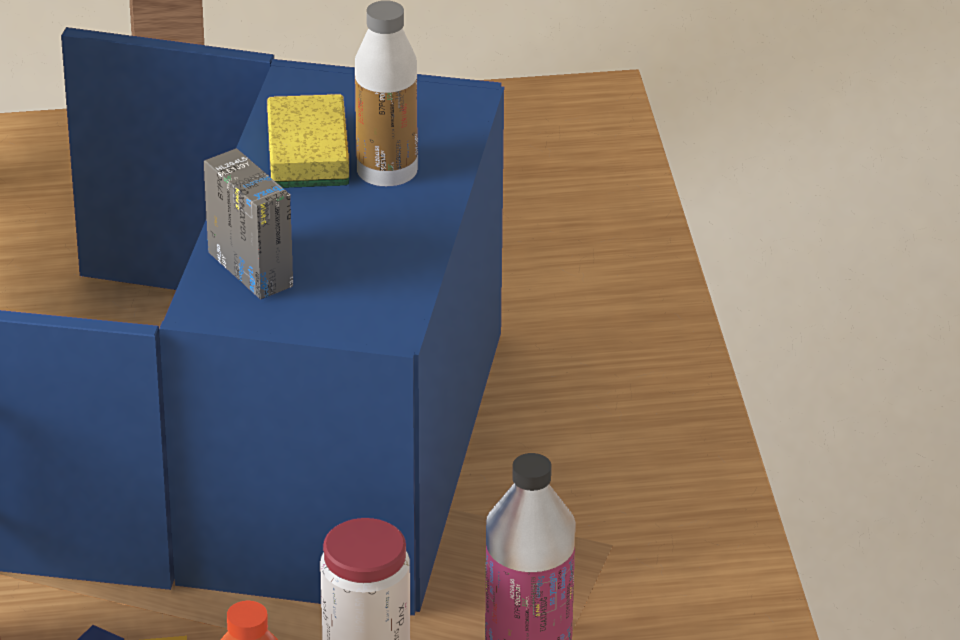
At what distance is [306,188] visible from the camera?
2.848m

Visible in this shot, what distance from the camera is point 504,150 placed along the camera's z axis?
336.3 centimetres

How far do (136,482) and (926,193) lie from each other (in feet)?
7.019

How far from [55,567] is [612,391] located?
0.530 meters

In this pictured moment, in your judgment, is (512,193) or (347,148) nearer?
(347,148)

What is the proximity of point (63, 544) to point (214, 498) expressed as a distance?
0.139 m

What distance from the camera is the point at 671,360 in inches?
122.04

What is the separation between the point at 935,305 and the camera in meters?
4.506

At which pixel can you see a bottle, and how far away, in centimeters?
(530, 558), 268.5 centimeters

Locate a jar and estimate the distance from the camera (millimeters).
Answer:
(365, 582), 2657 millimeters

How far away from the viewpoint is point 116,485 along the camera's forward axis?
109.67 inches

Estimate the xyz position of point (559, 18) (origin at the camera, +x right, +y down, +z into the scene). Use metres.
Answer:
(0.115, -0.438, 5.057)

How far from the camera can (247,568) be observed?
2.827 metres

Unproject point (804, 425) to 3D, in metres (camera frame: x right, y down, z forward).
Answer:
(0.401, 0.130, 4.306)

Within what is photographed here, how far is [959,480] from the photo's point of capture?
4.223m

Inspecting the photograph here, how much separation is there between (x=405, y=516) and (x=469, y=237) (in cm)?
25.2

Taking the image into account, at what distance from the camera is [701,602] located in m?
2.842

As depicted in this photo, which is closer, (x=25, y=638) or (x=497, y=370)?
(x=25, y=638)
